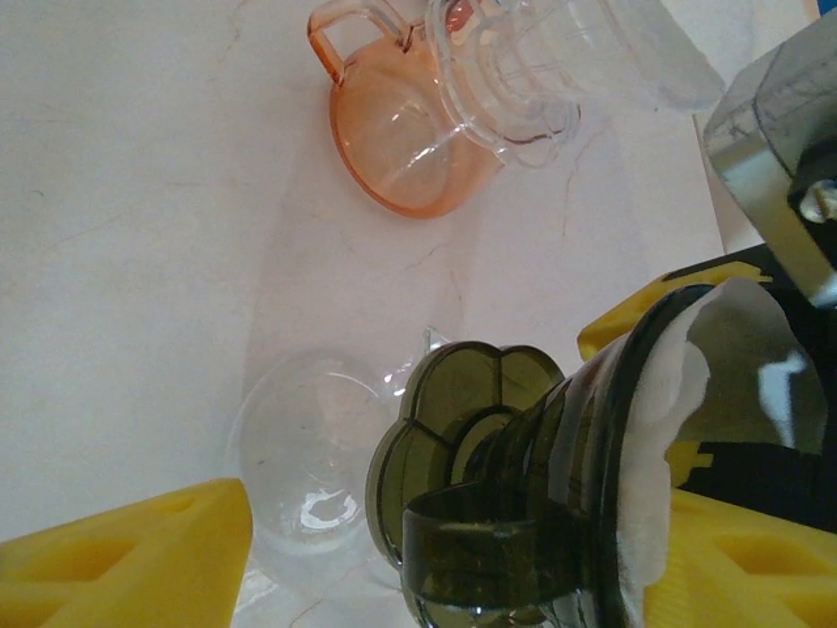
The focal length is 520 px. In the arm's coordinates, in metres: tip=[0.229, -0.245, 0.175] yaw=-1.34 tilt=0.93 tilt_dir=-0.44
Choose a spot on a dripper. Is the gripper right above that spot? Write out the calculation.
Dripper: at (523, 445)
Spot straight below the gripper: (427, 504)
Offset right in the image ≈ 0.033 m
Offset up in the image ≈ 0.010 m
Image right, in the arm's axes = (cos(yaw), sin(yaw)) = (cos(-1.34), sin(-1.34)) = (0.229, -0.973)
Image up, in the arm's axes = (-sin(yaw), cos(yaw)) = (0.973, 0.229)
Move = offset right · image right + offset up · image up = 0.033 · (0.229, -0.973) + 0.010 · (0.973, 0.229) = (0.017, -0.030) m
Goal = tip + move = (0.229, -0.245) + (0.017, -0.030) = (0.246, -0.275) m
Distance to move = √(0.017² + (-0.030)²) = 0.034 m
Lined up (within 0.02 m)? 0.034 ≥ 0.02, so no
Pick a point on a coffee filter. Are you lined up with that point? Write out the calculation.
Coffee filter: at (683, 380)
Spot straight below the gripper: (427, 504)
Offset right in the image ≈ 0.022 m
Offset up in the image ≈ 0.020 m
Image right, in the arm's axes = (cos(yaw), sin(yaw)) = (cos(-1.34), sin(-1.34)) = (0.229, -0.973)
Image up, in the arm's axes = (-sin(yaw), cos(yaw)) = (0.973, 0.229)
Move = offset right · image right + offset up · image up = 0.022 · (0.229, -0.973) + 0.020 · (0.973, 0.229) = (0.024, -0.017) m
Goal = tip + move = (0.229, -0.245) + (0.024, -0.017) = (0.253, -0.262) m
Distance to move = √(0.024² + (-0.017)²) = 0.029 m
Lined up (within 0.02 m)? 0.029 ≥ 0.02, so no
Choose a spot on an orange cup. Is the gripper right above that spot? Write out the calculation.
Orange cup: at (399, 144)
Spot straight below the gripper: (427, 504)
Offset right in the image ≈ 0.096 m, ignoring height (the point only appears left of the landing spot because of the viewpoint)
Offset up in the image ≈ 0.175 m
Image right, in the arm's axes = (cos(yaw), sin(yaw)) = (cos(-1.34), sin(-1.34)) = (0.229, -0.973)
Image up, in the arm's axes = (-sin(yaw), cos(yaw)) = (0.973, 0.229)
Move = offset right · image right + offset up · image up = 0.096 · (0.229, -0.973) + 0.175 · (0.973, 0.229) = (0.192, -0.053) m
Goal = tip + move = (0.229, -0.245) + (0.192, -0.053) = (0.421, -0.298) m
Distance to move = √(0.192² + (-0.053)²) = 0.199 m
Lined up (within 0.02 m)? 0.199 ≥ 0.02, so no
